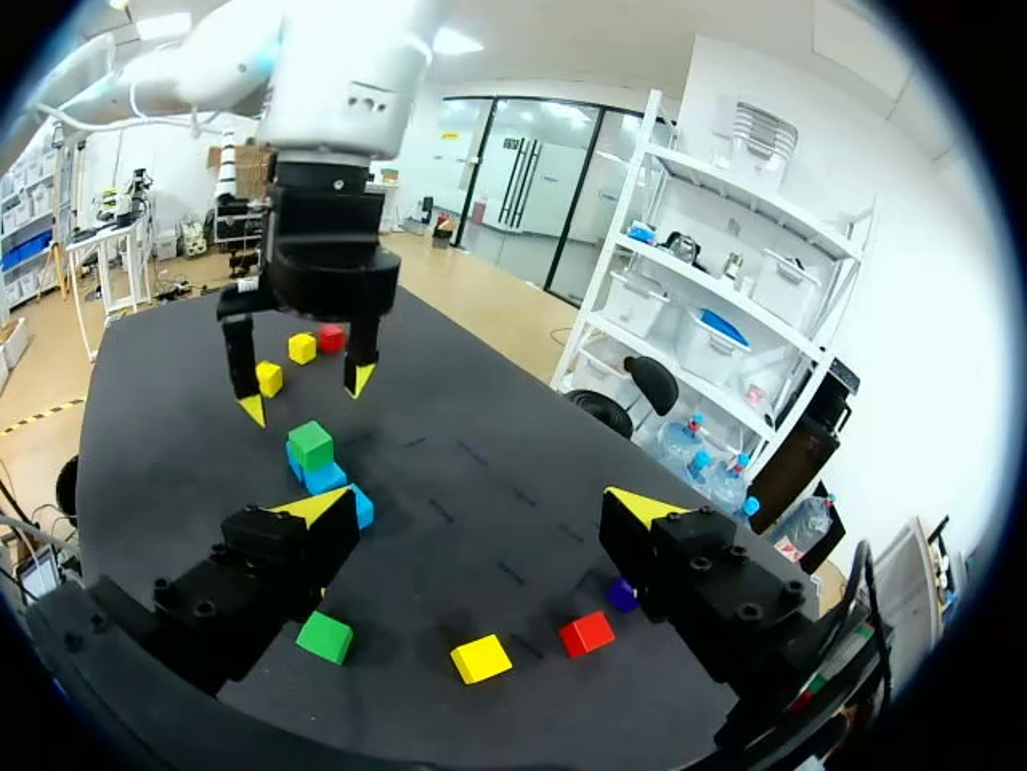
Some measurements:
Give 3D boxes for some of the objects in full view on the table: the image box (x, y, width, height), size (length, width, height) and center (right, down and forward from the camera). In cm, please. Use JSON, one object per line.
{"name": "red cube", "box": [560, 610, 55, 49], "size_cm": [3.0, 2.9, 3.0], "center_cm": [6.2, 20.8, 22.0]}

